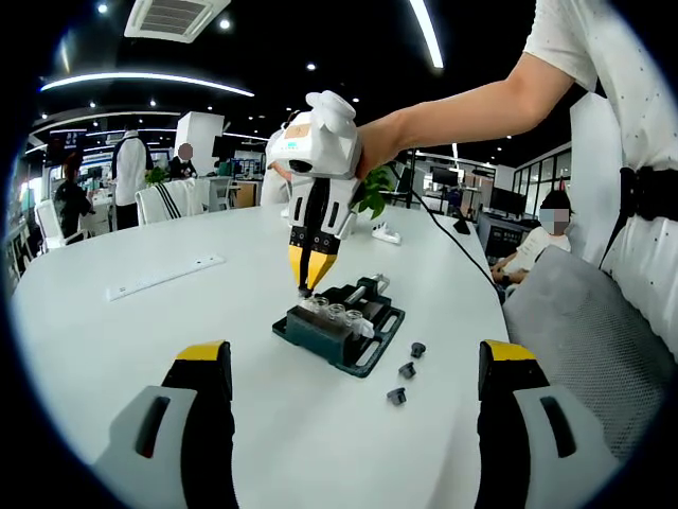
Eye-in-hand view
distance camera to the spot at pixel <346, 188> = 23 centimeters.
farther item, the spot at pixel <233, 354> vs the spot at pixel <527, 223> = The spot at pixel <527, 223>.
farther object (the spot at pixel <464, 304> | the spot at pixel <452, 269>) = The spot at pixel <452, 269>.
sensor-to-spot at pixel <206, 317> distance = 26 centimeters.
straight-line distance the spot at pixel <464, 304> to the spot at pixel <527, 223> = 280 centimeters.
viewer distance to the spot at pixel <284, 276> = 42 centimeters.
